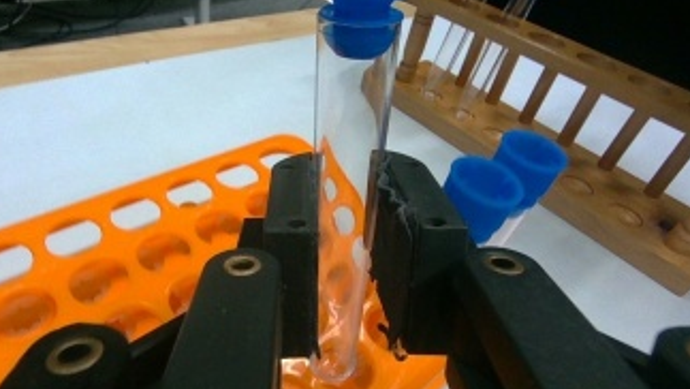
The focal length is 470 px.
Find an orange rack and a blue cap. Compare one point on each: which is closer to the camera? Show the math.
Orange rack: at (99, 263), depth ≈ 15.4 cm
Blue cap: at (481, 187), depth ≈ 10.2 cm
Comparison: 10.2 < 15.4
Closer: blue cap
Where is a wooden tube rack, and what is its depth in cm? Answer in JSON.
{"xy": [667, 236], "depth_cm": 25.6}
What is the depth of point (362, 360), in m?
0.141
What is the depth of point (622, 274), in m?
0.253
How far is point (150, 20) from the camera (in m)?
1.896
